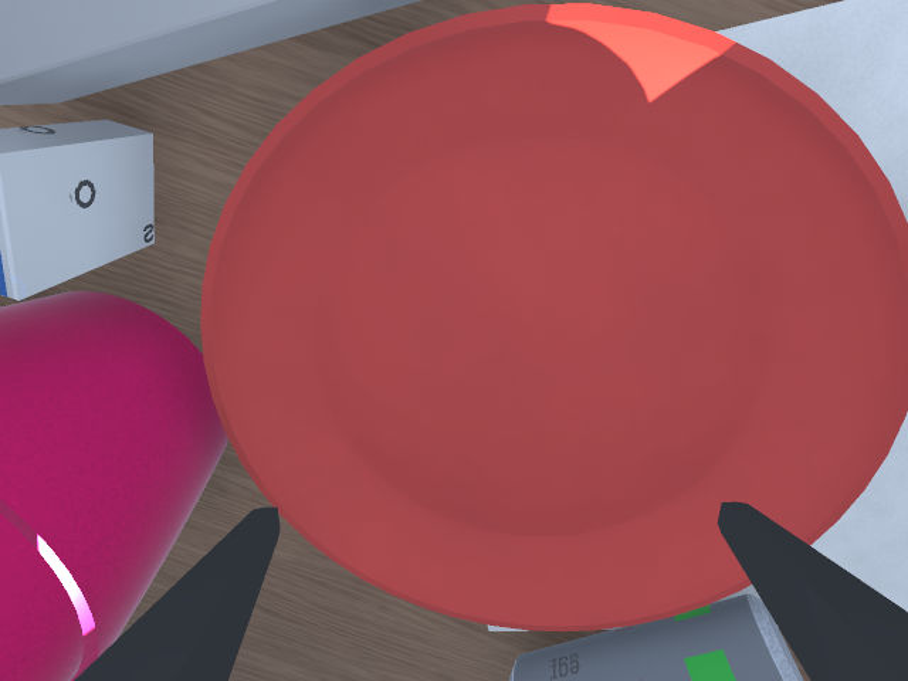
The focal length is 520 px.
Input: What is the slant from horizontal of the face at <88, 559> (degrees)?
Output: 86
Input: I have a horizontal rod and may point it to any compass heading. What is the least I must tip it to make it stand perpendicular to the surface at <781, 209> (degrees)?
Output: 59
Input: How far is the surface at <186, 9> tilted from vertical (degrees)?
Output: 90
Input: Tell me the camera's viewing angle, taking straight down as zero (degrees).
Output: 27
